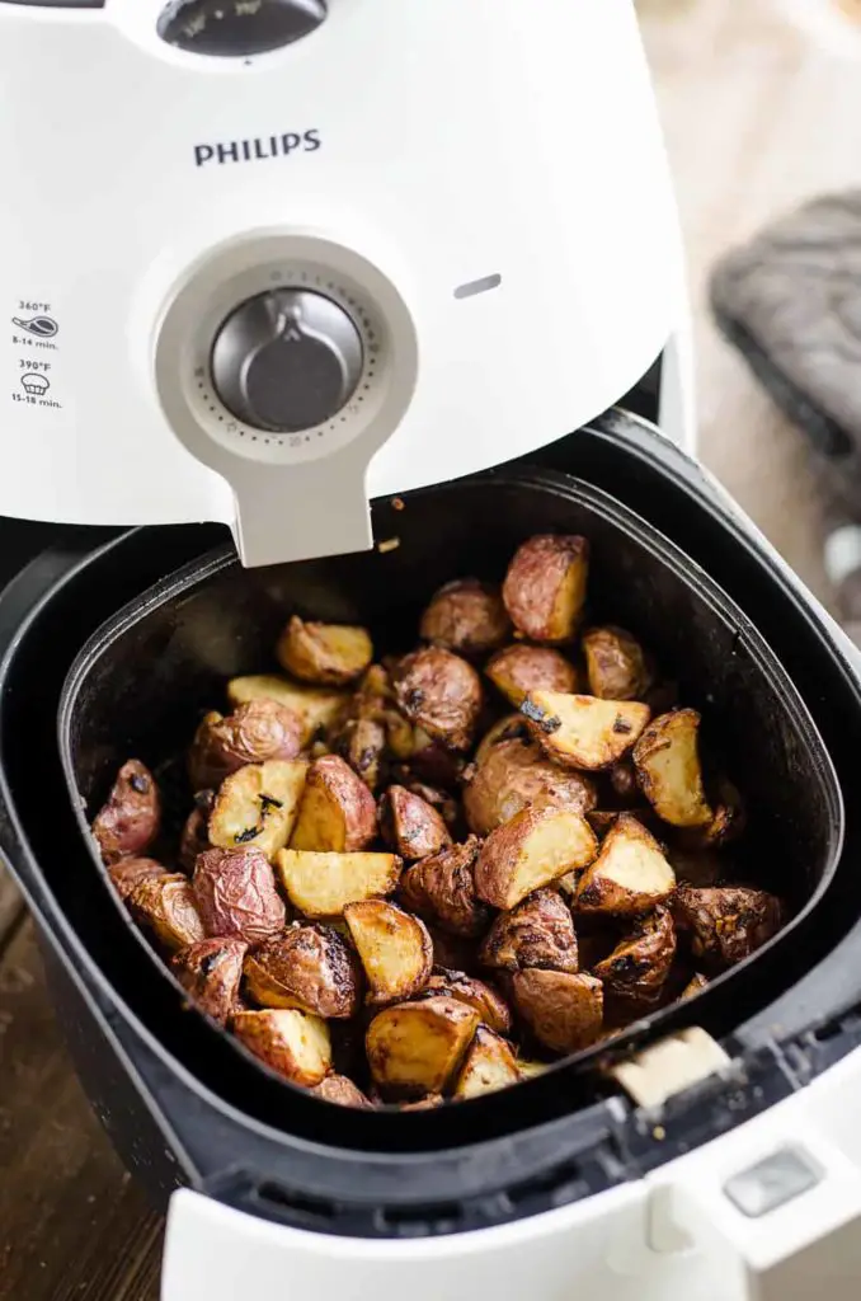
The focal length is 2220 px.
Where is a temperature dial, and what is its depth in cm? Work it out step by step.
Pixel: (286, 361)
Edge pixels: (216, 389), (358, 330)
Size in the image = √((358 − 216)² + (389 − 330)²) = 154 px
Actual size ≈ 3.9 cm
Distance = focal length × actual size / size in the image = 2220 × 3.9 / 154 = 56.2 cm
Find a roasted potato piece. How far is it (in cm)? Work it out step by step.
Pixel: (521, 787)
Edge pixels: (464, 793), (591, 779)
Size in the image = √((591 − 464)² + (793 − 779)²) = 128 px
Actual size ≈ 3.7 cm
Distance = focal length × actual size / size in the image = 2220 × 3.7 / 128 = 64.2 cm
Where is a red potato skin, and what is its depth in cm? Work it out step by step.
Pixel: (238, 896)
Edge pixels: (207, 850), (268, 938)
Size in the image = √((268 − 207)² + (938 − 850)²) = 107 px
Actual size ≈ 3.0 cm
Distance = focal length × actual size / size in the image = 2220 × 3.0 / 107 = 62.2 cm
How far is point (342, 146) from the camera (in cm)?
56.1
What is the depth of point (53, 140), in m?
0.55
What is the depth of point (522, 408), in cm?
61.7
